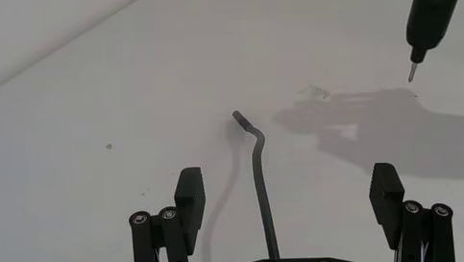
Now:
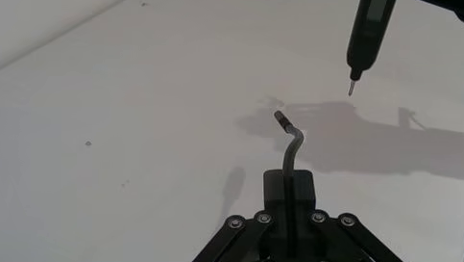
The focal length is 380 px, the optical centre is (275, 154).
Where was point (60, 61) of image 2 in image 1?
[88, 55]
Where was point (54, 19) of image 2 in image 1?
[82, 11]
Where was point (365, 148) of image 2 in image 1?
[430, 146]
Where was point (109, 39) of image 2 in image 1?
[141, 29]
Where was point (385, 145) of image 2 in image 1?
[455, 142]
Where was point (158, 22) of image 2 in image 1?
[193, 10]
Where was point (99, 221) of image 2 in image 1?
[114, 234]
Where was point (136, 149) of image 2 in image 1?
[161, 150]
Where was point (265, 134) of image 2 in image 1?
[307, 130]
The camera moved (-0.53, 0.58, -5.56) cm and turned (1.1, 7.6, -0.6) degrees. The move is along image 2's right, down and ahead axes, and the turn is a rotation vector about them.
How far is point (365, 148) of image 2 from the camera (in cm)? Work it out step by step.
In image 1: (430, 146)
Lens distortion: small
Without the rotation = (430, 146) rotated by (-1.1, -7.6, 0.6) degrees = (374, 155)
Parallax in x = 374 - 365 = 9 px, too small to triangulate
Estimated depth ≈ 36.9 cm
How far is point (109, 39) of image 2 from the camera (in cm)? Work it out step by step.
In image 1: (141, 29)
Lens distortion: small
Without the rotation = (141, 29) rotated by (-1.1, -7.6, 0.6) degrees = (84, 28)
Parallax in x = 84 - 109 = -25 px
Pixels from centre = 84 - 275 = -191 px
Depth = (focal length * move right - pixels from centre * move ahead) / parallax = (380 * (-0.53) - (-191) * (-5.56)) / (-25) = (-201.4 - 1061.96) / (-25) = -1263.36 / (-25) = 50.5 cm
